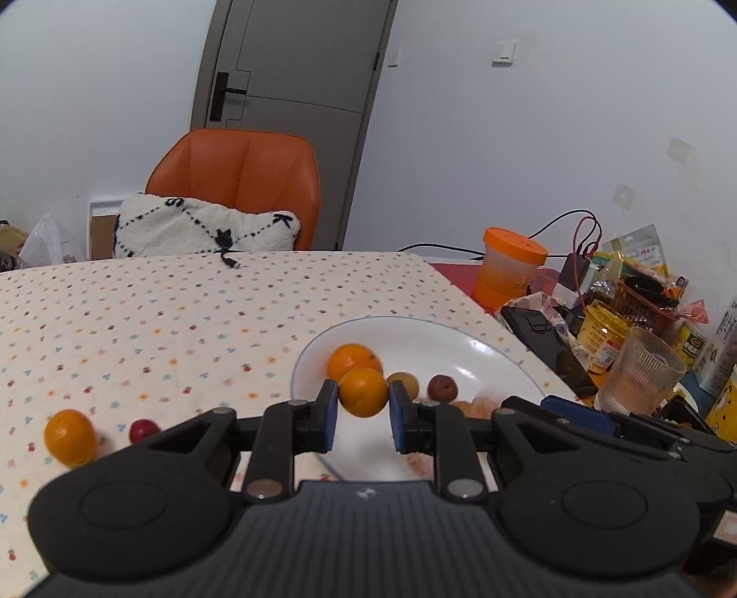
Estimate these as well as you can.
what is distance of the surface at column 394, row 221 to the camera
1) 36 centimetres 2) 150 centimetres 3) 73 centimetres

2

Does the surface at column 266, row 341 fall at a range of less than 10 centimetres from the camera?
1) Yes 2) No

2

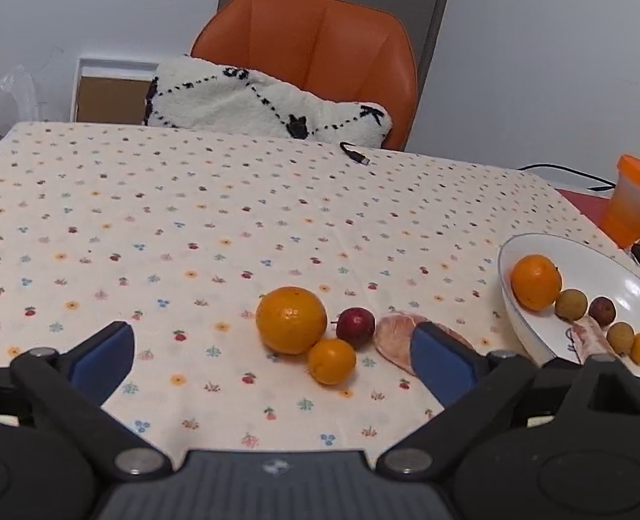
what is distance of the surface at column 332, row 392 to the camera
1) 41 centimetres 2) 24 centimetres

2

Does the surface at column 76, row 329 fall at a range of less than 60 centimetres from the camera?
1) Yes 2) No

1

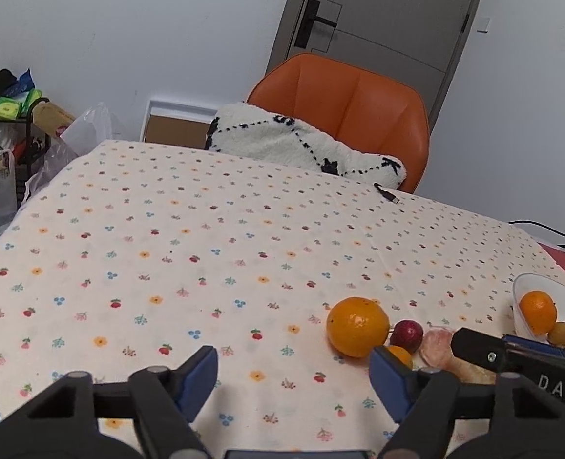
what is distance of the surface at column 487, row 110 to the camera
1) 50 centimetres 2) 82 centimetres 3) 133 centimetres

3

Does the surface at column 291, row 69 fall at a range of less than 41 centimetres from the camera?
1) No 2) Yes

1

